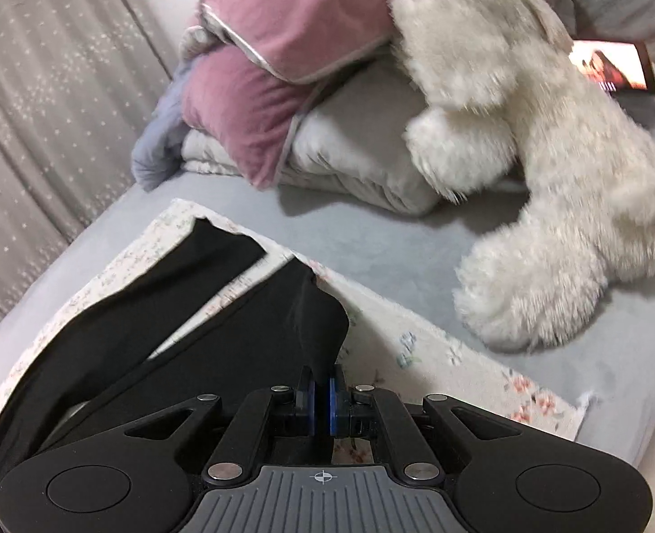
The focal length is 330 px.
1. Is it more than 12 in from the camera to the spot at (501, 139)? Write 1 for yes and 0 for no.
0
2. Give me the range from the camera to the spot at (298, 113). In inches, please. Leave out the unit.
12.9
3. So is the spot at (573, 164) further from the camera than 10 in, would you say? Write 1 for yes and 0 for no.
0
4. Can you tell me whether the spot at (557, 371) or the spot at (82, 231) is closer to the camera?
spot at (557, 371)
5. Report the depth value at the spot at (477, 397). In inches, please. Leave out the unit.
6.0
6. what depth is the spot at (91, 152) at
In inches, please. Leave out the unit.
67.8
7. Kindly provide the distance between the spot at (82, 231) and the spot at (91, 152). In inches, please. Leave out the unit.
21.1
